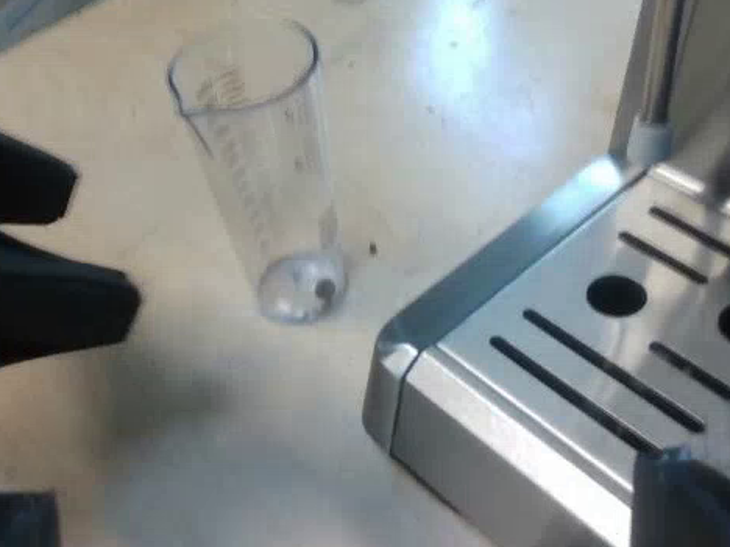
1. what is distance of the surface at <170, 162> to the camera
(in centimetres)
47.7 cm
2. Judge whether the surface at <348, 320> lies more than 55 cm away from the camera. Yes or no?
no
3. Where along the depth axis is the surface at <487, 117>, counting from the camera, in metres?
0.471 m
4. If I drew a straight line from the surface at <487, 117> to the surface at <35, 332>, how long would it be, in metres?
0.270 m
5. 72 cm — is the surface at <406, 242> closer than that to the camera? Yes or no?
yes
